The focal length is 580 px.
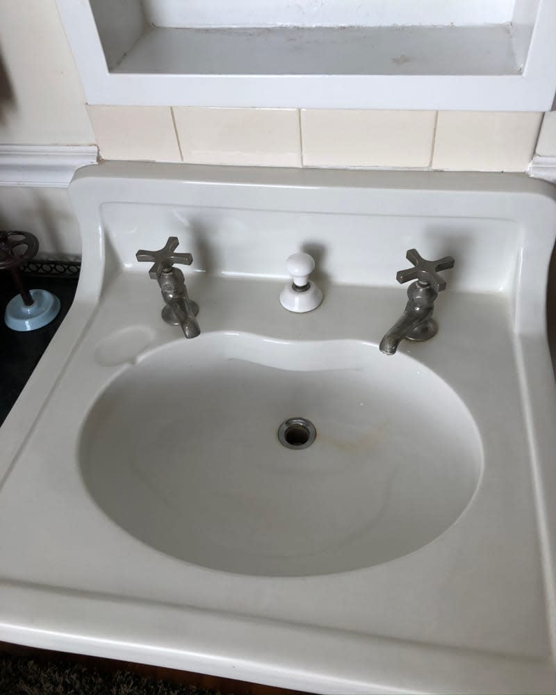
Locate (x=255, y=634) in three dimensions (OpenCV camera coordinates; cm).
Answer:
(-2, 25, 51)

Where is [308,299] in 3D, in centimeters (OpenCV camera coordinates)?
(4, -7, 79)

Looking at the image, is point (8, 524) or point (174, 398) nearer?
point (8, 524)

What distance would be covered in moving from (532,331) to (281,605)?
0.45m

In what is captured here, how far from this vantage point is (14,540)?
595 millimetres

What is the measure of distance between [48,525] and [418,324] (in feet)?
1.57

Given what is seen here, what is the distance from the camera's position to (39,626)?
53 cm

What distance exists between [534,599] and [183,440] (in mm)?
453

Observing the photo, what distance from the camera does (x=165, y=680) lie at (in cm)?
110

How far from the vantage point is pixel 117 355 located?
30.3 inches

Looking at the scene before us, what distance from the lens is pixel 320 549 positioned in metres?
0.67

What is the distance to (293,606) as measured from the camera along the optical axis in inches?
20.8

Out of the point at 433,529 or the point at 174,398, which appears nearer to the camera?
the point at 433,529

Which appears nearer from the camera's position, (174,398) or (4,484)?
(4,484)

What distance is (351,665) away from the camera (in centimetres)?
49

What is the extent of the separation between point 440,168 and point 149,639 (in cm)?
61

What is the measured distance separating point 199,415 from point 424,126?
47cm

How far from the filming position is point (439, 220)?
0.72 metres

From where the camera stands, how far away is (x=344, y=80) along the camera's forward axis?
655mm

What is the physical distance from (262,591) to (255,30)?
682 mm

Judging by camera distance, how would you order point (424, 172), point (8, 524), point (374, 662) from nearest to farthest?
point (374, 662) < point (8, 524) < point (424, 172)

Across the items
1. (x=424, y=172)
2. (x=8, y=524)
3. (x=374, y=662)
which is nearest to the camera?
(x=374, y=662)

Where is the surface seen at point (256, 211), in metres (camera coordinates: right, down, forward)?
(-0.03, -0.18, 0.77)
